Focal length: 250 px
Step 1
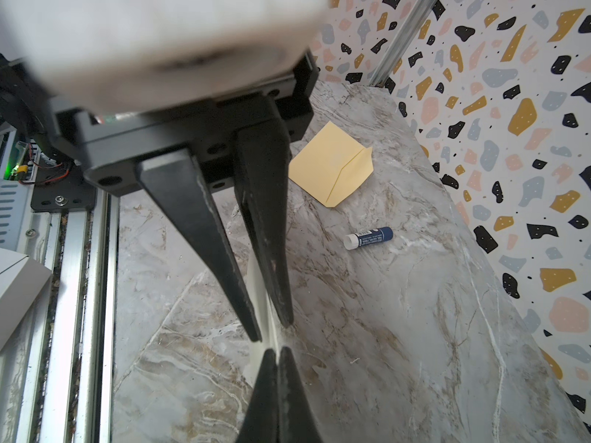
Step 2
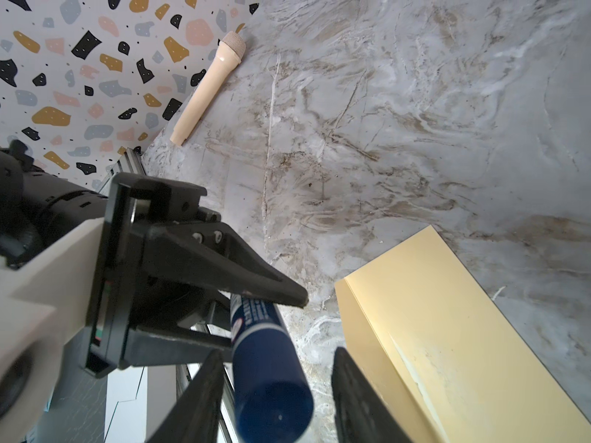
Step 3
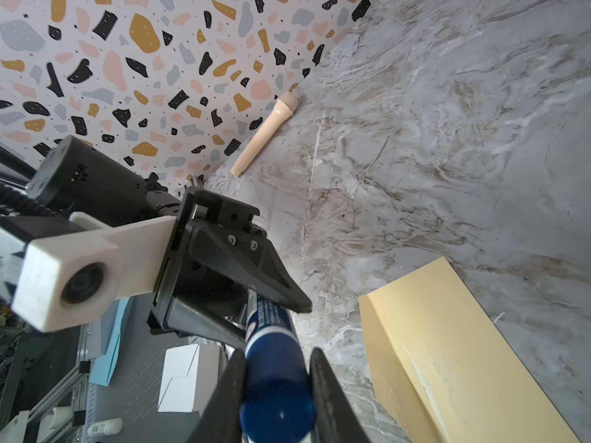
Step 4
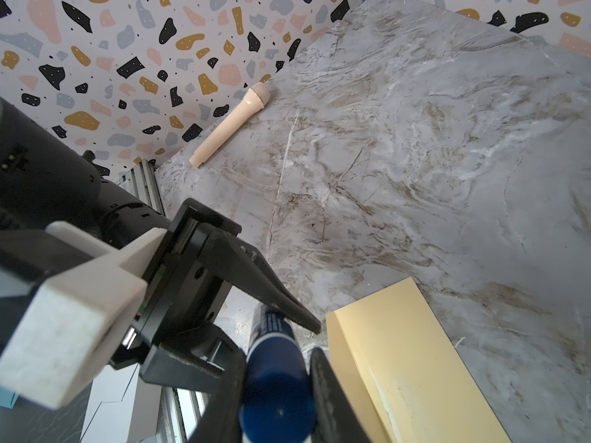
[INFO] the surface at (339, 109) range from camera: 501 mm.
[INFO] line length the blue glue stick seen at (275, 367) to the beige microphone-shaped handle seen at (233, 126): 551 mm.
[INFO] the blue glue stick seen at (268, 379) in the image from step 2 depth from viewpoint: 77 mm.
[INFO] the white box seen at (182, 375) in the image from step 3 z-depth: 413 mm.
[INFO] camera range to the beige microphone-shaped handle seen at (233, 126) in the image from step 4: 555 mm.
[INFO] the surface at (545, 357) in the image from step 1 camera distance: 529 mm.
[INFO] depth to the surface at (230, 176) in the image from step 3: 660 mm.
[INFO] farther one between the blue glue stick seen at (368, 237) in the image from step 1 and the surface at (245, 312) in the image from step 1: The blue glue stick seen at (368, 237) in the image from step 1.
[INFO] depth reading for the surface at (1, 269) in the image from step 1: 232 mm.
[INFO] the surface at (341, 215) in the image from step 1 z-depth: 494 mm.
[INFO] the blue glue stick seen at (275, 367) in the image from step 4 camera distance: 82 mm.
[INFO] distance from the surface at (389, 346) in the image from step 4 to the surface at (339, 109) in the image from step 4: 399 mm.
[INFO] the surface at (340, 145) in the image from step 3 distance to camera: 509 mm.
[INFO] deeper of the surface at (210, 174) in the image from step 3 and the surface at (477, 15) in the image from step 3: The surface at (210, 174) in the image from step 3.
